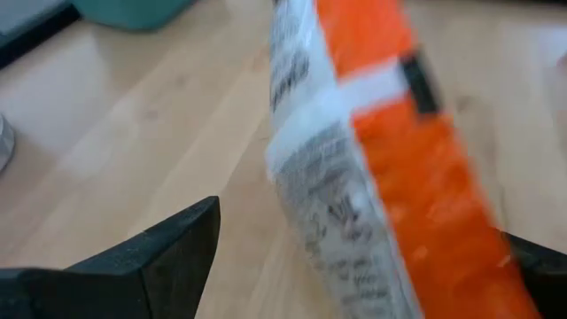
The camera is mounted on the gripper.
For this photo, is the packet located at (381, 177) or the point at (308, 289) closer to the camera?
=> the packet located at (381, 177)
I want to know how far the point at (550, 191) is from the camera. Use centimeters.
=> 19.8 centimeters
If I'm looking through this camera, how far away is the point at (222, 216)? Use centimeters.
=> 19.6 centimeters
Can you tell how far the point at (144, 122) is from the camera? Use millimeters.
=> 253 millimeters
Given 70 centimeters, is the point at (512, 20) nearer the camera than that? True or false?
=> true
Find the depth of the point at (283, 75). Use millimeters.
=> 73 millimeters
